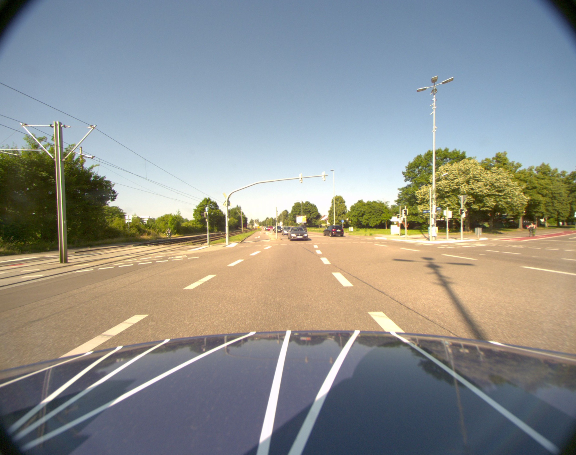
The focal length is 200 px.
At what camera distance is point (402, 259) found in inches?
375

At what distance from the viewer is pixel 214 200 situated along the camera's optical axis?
2664 inches

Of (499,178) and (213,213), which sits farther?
(213,213)

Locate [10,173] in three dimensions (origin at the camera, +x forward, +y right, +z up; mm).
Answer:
(15832, -21834, 4412)

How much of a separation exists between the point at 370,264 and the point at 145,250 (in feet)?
57.2

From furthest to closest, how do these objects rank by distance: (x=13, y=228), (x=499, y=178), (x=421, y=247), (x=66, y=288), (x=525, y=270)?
(x=499, y=178) → (x=13, y=228) → (x=421, y=247) → (x=525, y=270) → (x=66, y=288)

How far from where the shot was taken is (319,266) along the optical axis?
816 cm

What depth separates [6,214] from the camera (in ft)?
55.4

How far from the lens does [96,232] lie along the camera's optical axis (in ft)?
79.8

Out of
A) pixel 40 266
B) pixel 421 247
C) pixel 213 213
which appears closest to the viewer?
pixel 40 266

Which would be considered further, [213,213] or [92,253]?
[213,213]

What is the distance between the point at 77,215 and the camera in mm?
21461

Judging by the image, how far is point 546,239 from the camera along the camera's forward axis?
20.7m

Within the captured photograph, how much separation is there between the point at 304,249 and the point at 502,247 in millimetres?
13944

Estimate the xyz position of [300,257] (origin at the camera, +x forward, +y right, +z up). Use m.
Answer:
(10.45, 0.58, -1.45)

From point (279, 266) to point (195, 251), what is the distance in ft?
31.7

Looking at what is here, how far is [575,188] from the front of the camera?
43.4 meters

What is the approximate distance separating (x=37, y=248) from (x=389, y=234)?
4286cm

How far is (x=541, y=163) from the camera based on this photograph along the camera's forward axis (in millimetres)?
44426

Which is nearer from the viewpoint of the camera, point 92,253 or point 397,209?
point 92,253

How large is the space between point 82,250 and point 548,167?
79.8 meters

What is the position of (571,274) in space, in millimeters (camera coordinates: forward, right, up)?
(6578, 9166, -1439)

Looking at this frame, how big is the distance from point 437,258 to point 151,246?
24.9 metres
